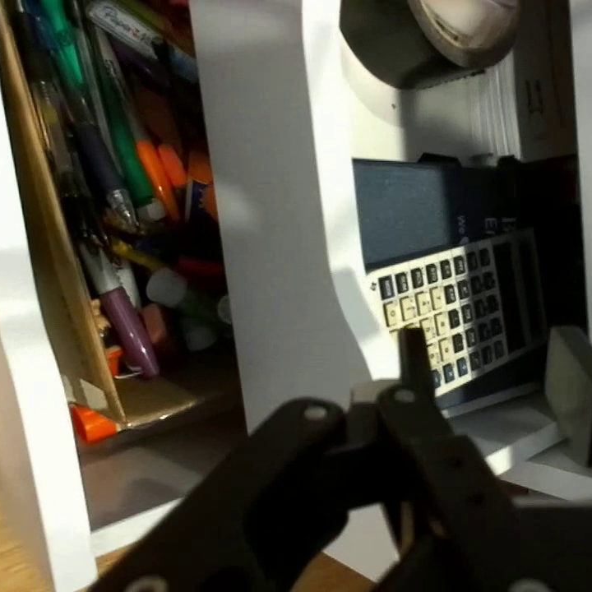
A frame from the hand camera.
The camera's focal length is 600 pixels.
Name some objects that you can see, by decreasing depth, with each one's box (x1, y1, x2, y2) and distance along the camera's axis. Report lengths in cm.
- orange plastic object: [158, 143, 188, 187]; 35.6 cm
- orange plastic object: [136, 140, 182, 224]; 35.1 cm
- orange plastic object: [69, 404, 118, 444]; 34.9 cm
- orange plastic object: [188, 150, 219, 222]; 34.7 cm
- green pen: [95, 67, 166, 221]; 34.1 cm
- purple pen: [107, 35, 170, 90]; 34.0 cm
- white calculator: [367, 230, 547, 396]; 32.3 cm
- purple pen: [78, 243, 160, 378]; 31.5 cm
- green pen: [39, 0, 86, 91]; 31.4 cm
- black round device: [340, 0, 519, 90]; 29.3 cm

